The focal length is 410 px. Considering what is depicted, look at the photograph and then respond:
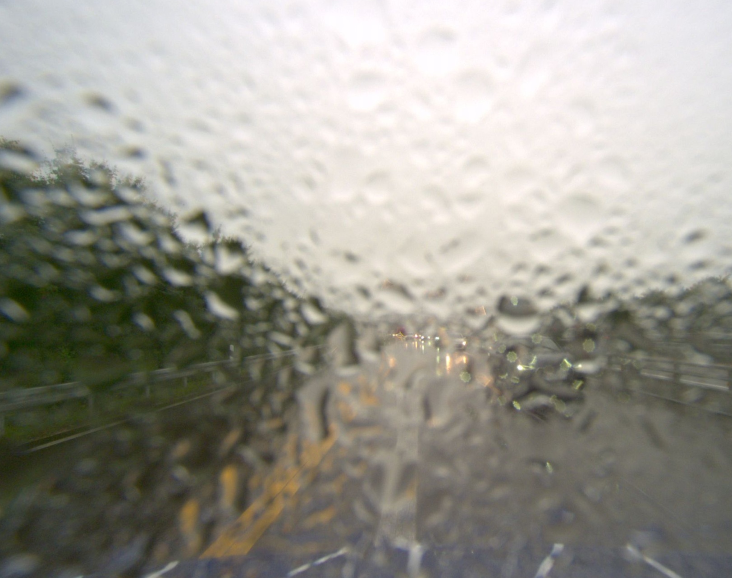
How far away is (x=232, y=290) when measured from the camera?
28.6m

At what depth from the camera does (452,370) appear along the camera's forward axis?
1719cm

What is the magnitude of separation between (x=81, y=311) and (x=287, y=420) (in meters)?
9.26

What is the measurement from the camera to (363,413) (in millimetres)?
8695

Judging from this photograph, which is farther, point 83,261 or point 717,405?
point 83,261

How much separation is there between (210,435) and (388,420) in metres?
3.15

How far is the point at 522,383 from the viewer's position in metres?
9.55

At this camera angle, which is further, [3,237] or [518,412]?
[3,237]

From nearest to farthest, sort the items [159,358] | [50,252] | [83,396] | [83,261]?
[83,396] → [83,261] → [50,252] → [159,358]

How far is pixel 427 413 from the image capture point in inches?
327

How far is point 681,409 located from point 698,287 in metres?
56.6

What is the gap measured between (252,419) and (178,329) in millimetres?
11099

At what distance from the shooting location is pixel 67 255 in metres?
14.7

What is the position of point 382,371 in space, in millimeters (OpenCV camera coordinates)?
(823, 3737, 18225)

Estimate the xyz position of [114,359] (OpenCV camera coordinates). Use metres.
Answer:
(-8.47, 2.52, 15.21)

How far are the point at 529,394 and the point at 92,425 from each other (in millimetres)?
9798

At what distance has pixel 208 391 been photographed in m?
14.1

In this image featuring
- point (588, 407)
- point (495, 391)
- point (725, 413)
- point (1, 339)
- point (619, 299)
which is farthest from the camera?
point (619, 299)

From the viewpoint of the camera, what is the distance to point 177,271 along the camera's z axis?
69.1ft

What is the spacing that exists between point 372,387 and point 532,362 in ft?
17.1

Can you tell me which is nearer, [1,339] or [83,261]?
[1,339]

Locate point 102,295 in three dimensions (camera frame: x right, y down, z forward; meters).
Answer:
(-8.59, 0.33, 15.13)

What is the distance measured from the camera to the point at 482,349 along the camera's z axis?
3230 centimetres
